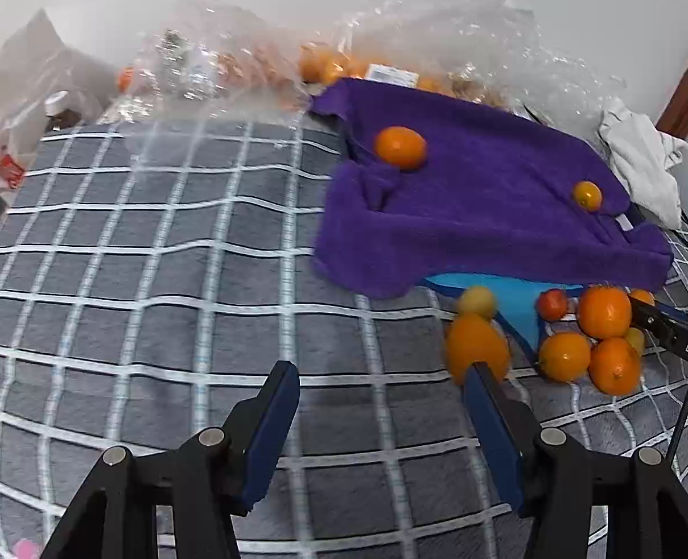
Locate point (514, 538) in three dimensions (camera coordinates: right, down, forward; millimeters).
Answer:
(77, 125, 118)

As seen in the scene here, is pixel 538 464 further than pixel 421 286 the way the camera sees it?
No

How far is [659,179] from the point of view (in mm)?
309

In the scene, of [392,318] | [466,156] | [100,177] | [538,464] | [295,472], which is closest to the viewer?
[538,464]

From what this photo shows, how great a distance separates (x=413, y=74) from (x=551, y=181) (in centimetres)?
20.0

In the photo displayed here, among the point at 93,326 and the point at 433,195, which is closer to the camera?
the point at 93,326

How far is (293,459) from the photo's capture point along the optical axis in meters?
0.138

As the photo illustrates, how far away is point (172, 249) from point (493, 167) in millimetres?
289

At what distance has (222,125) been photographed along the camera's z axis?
26.7 cm

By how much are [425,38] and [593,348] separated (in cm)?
40.7

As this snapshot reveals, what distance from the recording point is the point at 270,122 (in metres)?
0.283

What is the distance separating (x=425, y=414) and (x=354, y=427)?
0.036 m

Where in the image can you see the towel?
(489, 203)

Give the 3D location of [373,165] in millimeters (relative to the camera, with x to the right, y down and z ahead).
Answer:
(21, -86, 253)

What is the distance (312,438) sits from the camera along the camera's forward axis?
145 millimetres

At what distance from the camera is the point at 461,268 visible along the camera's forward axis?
21.4cm

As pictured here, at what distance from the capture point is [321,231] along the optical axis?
20.8cm

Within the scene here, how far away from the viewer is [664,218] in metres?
0.318
